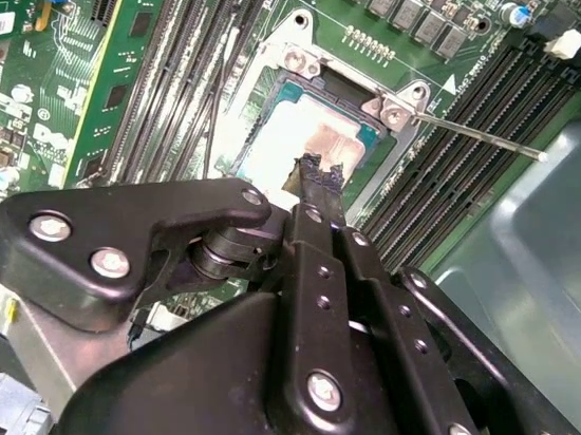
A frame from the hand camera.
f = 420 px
depth of the spot at pixel [13, 22]
1. 13.8 cm
2. 8.2 cm
3. 23.2 cm
Answer:
1.
I want to know how far the spot at pixel [389, 155] is from the spot at pixel [17, 26].
1. 120.9 cm
2. 30.2 cm
3. 15.1 cm
4. 60.4 cm
Answer:
3.
Where along the depth axis is the spot at pixel [482, 314], counting from the camera?
1. 28.2 cm
2. 44.4 cm
3. 17.9 cm
Answer:
3.
